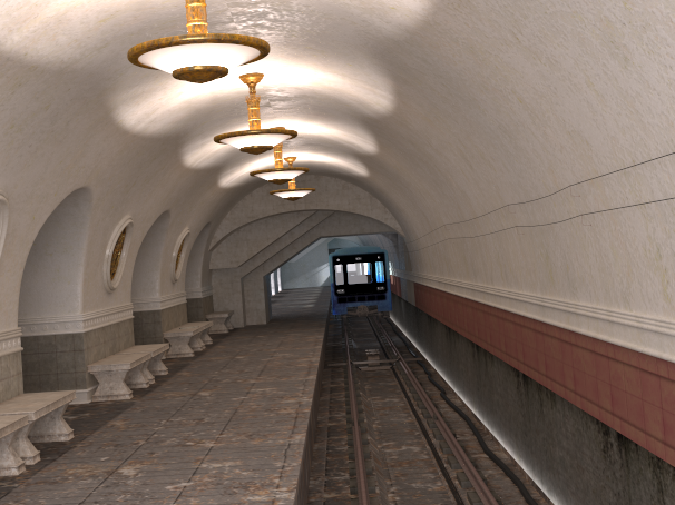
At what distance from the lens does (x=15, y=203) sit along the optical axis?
391 inches

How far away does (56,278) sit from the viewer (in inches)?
532

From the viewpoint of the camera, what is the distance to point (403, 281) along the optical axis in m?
31.1

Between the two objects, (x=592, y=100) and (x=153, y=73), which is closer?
(x=592, y=100)

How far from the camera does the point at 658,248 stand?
6.11 meters

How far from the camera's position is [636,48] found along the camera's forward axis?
500 centimetres

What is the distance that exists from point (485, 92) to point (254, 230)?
62.7 feet

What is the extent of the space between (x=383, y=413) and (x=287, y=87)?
25.3ft

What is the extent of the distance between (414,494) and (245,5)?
6399 millimetres

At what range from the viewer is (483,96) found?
329 inches

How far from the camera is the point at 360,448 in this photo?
1327 cm

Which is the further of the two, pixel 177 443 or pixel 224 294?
pixel 224 294

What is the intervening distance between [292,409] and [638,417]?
5415 millimetres

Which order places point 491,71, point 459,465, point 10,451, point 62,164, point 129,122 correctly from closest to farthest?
point 491,71, point 10,451, point 62,164, point 129,122, point 459,465

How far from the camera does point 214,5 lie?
8417 mm

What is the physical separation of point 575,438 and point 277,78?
216 inches

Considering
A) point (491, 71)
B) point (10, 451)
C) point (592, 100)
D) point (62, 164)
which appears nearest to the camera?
point (592, 100)

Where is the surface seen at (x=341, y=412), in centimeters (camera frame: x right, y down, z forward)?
(6, 287, 1794)

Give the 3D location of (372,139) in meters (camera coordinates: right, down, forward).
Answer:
(0.55, -1.79, 15.65)

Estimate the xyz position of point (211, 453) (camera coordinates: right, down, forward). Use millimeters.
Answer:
(-1193, 1891, 9330)

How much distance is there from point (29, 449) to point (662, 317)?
6001 millimetres

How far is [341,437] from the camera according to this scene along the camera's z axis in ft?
50.5
